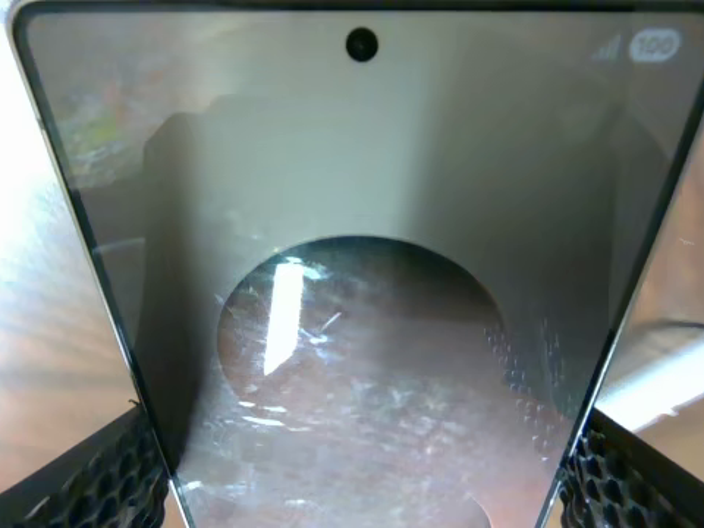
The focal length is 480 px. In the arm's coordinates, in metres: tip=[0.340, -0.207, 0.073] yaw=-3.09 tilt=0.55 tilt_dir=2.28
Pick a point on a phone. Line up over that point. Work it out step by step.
Phone: at (371, 175)
Going straight down, the gripper lands at: (349, 433)
Error right in the image: about 0.011 m
Error up in the image: about 0.044 m
Image right, in the arm's axes = (cos(yaw), sin(yaw)) = (cos(-3.09), sin(-3.09)) = (-0.999, -0.052)
Image up, in the arm's axes = (-sin(yaw), cos(yaw)) = (0.052, -0.999)
Move = error right * image right + error up * image up = 0.011 * (-0.999, -0.052) + 0.044 * (0.052, -0.999) = (-0.009, -0.045) m
New position = tip + move = (0.340, -0.207) + (-0.009, -0.045) = (0.331, -0.252) m
Distance to move = sqrt((-0.009)^2 + (-0.045)^2) = 0.046 m
Lined up before the move (within 0.02 m)? 0.046 >= 0.02, so no
